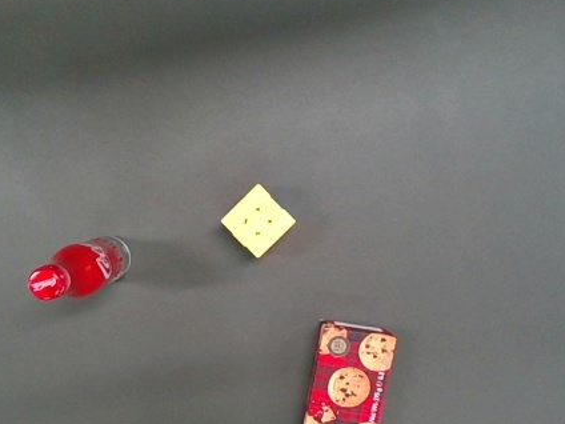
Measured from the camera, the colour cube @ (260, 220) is 543 mm away.
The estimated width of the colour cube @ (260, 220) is 57 mm.
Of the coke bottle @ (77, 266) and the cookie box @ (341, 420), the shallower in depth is the coke bottle.
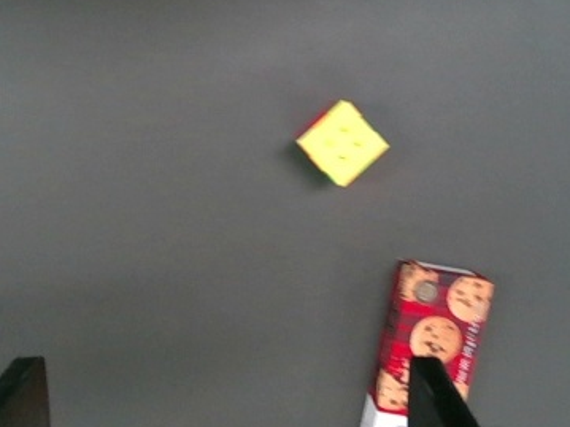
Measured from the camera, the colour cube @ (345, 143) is 550 mm away.
